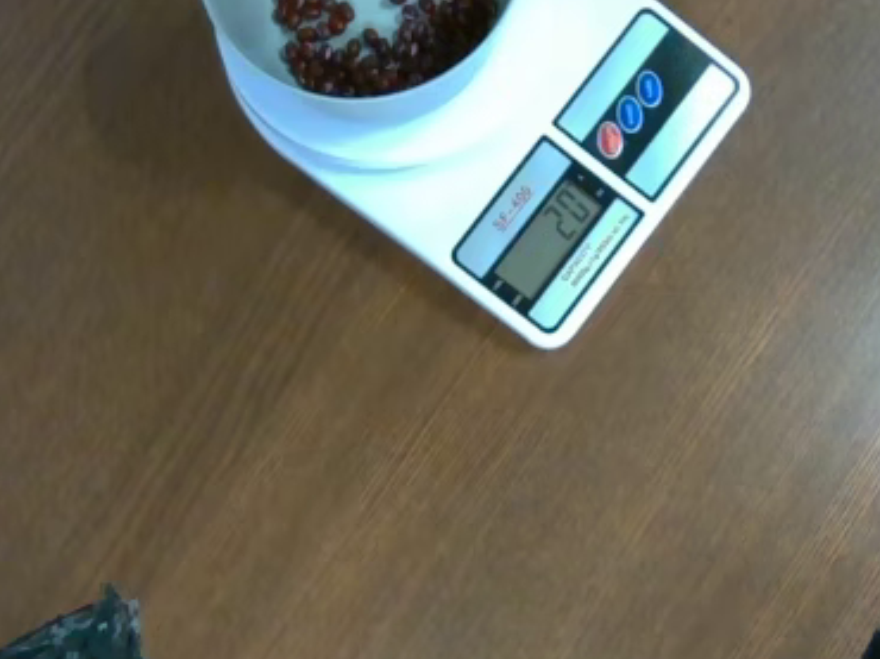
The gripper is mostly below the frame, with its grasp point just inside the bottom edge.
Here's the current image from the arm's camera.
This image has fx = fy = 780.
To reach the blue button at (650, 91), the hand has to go right.
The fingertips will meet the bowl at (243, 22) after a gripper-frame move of 104mm left, 66mm up and 258mm forward.
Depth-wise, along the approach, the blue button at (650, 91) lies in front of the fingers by 289mm.
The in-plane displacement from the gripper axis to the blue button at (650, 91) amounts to 60mm right and 38mm up.
